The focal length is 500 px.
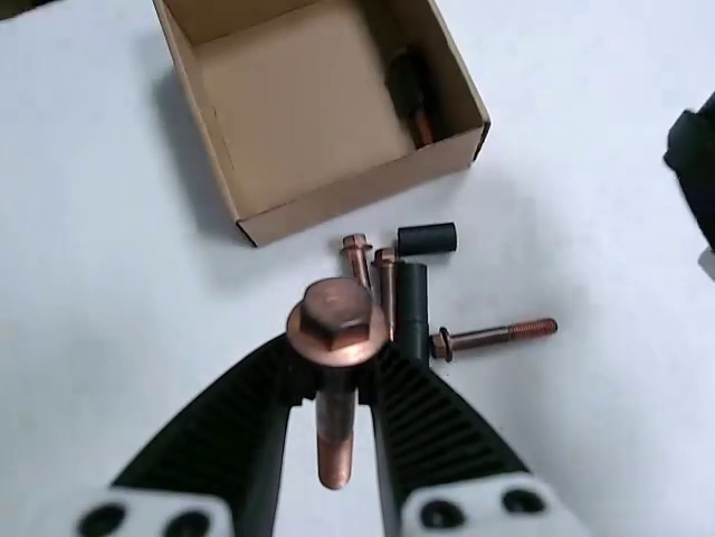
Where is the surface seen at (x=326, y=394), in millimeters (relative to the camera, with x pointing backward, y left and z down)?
(-118, 7, 30)

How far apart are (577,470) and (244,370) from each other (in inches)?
9.57

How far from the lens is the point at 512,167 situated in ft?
1.058

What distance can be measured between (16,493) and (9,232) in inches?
6.32

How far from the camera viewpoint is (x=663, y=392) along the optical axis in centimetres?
29.0

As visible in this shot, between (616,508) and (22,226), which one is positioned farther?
(22,226)

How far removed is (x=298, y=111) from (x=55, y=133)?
0.540 ft

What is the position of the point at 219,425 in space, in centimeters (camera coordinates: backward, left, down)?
(-9.5, 2.6, 3.0)

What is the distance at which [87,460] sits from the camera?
0.294 m

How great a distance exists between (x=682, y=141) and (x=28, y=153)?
0.375 meters

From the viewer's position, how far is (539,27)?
0.341 m

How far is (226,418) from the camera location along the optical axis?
97mm

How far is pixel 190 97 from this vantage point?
28.2 cm

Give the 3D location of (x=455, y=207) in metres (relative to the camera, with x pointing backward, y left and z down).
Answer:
(-0.318, -0.061, -0.038)

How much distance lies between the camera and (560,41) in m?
0.338

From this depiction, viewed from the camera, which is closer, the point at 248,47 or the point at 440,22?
the point at 440,22

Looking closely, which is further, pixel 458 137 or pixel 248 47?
pixel 248 47

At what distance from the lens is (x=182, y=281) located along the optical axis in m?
0.315

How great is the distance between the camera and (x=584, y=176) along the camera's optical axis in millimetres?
320

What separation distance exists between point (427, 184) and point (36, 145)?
26.1 centimetres

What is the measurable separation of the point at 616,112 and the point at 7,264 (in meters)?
0.403
